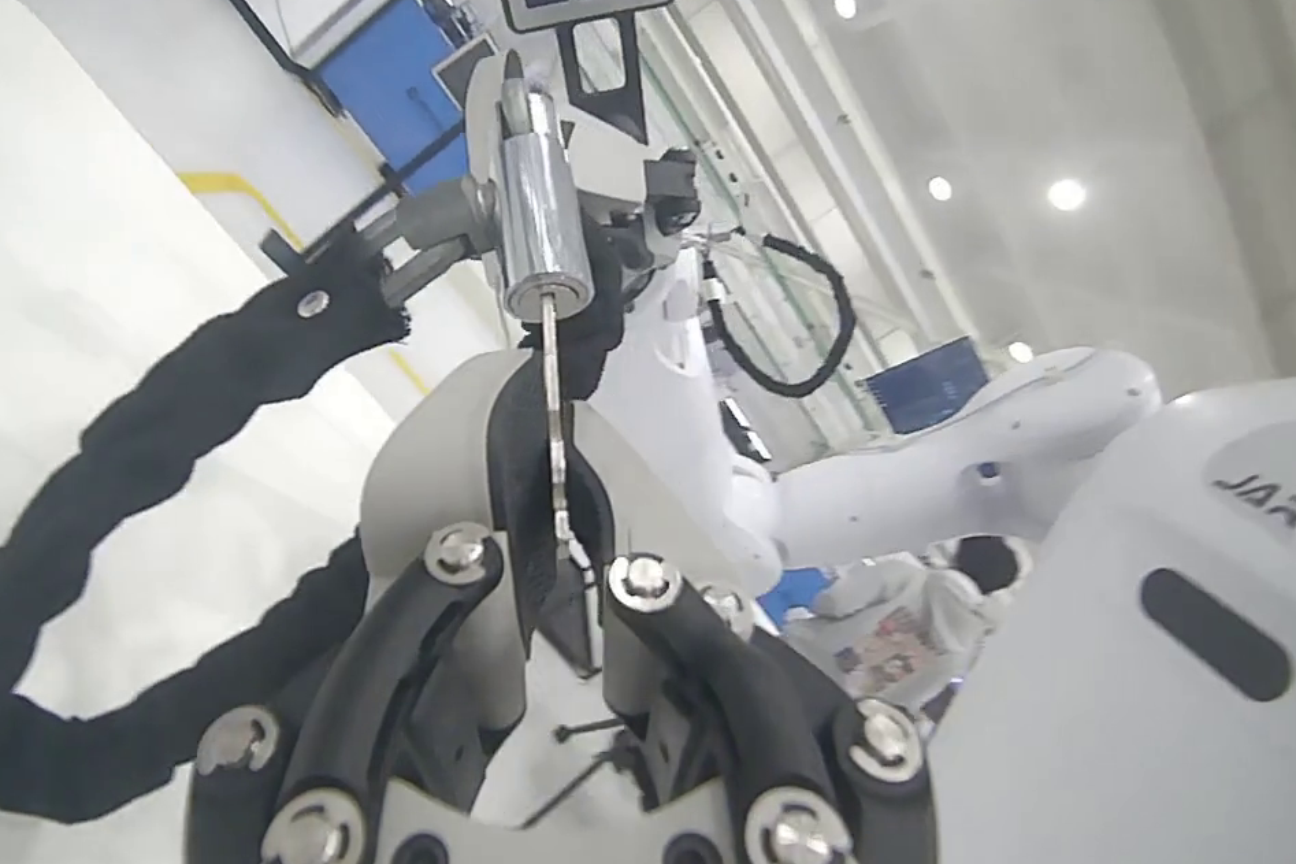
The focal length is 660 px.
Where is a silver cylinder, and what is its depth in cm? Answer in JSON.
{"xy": [535, 185], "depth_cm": 13.0}
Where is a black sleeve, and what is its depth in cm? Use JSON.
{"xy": [262, 336], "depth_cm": 15.4}
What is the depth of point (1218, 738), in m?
0.217
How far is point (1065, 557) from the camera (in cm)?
32.1
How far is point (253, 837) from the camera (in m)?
0.065
